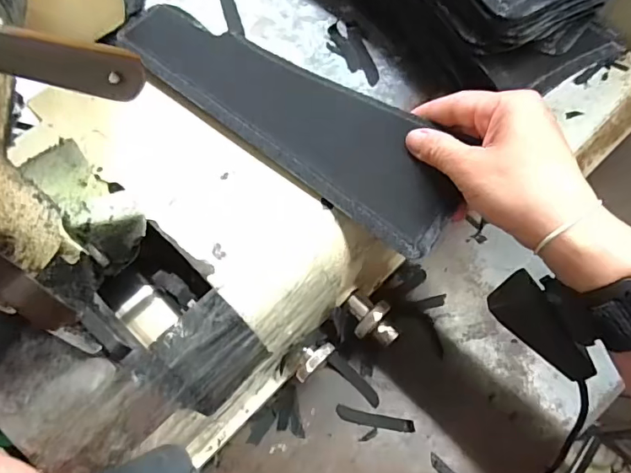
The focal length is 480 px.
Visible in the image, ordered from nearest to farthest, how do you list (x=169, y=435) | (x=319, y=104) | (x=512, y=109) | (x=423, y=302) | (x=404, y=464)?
(x=512, y=109)
(x=169, y=435)
(x=319, y=104)
(x=404, y=464)
(x=423, y=302)

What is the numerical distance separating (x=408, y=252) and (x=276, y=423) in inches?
7.54

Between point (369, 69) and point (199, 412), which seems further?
point (369, 69)

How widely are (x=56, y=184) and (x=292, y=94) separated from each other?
0.155 metres

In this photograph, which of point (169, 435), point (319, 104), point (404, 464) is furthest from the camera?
point (404, 464)

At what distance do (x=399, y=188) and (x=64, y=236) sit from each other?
18.9cm

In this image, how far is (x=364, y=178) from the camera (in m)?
0.305

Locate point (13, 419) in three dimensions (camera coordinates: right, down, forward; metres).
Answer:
(-0.157, 0.096, 0.252)

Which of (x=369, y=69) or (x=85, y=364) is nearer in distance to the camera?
(x=85, y=364)

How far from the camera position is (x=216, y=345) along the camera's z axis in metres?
0.284

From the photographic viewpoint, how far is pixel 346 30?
35.7cm

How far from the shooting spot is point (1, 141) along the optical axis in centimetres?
18.1

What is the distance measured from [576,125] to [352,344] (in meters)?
0.331

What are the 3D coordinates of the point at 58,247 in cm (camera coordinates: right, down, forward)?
(-11.0, 0.5, 21.0)

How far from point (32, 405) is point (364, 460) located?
0.786 ft

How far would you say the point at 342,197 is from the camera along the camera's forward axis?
0.991 feet

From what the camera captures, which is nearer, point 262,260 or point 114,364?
point 114,364

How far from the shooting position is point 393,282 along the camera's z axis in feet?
1.418

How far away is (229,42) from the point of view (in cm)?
34.9

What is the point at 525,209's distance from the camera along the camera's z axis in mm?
239

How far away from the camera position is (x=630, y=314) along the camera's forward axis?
225 millimetres

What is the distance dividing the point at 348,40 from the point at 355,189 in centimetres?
12.5

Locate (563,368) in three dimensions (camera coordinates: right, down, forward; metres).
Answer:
(0.151, 0.080, 0.281)
